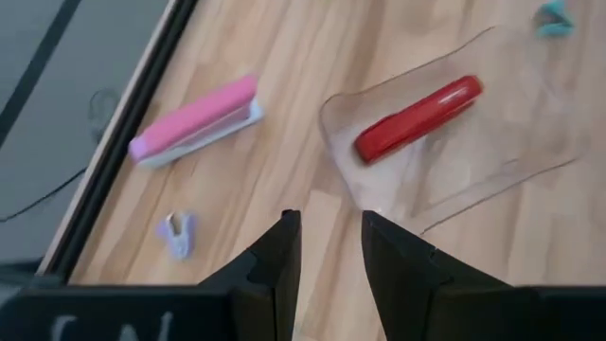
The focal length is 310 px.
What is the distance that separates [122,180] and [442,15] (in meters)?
0.52

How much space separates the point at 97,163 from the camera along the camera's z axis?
0.39 meters

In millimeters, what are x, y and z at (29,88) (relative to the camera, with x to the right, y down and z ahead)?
(-1171, -361, 1289)

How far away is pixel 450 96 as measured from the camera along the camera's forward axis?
0.37m

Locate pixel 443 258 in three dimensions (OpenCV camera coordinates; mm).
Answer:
(32, 19, 70)

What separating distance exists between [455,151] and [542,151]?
4.91 inches

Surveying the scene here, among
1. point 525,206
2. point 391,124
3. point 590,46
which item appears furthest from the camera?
point 590,46

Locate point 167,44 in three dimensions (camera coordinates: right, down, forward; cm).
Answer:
(-19.4, -18.1, 42.6)

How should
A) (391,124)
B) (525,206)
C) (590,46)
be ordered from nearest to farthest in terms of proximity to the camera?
(391,124) < (525,206) < (590,46)

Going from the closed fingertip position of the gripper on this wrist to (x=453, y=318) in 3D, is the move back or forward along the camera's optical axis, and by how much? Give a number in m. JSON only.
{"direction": "back", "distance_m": 0.057}

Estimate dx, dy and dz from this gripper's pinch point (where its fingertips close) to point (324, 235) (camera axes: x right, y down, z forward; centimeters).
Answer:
(1.4, 6.1, 28.7)

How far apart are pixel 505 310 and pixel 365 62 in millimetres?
447

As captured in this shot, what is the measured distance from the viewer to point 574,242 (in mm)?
404

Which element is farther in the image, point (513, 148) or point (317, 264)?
point (513, 148)

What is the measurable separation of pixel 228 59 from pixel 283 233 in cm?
41.3

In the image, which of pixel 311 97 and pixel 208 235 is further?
pixel 311 97

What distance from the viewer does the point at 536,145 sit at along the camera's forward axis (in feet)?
1.41

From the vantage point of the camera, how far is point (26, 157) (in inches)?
48.88

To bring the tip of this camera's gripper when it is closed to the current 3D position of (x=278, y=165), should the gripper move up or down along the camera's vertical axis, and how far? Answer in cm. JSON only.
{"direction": "up", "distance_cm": 3.0}

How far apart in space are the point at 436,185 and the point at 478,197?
0.197 ft

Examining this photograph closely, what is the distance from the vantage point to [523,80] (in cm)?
44.8

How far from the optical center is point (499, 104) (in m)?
0.44

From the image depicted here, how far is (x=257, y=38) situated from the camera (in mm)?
449

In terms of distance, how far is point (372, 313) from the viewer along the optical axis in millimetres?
380

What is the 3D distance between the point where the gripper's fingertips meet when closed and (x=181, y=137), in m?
0.30

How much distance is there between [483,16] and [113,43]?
145.4cm

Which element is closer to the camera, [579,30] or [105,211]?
[105,211]
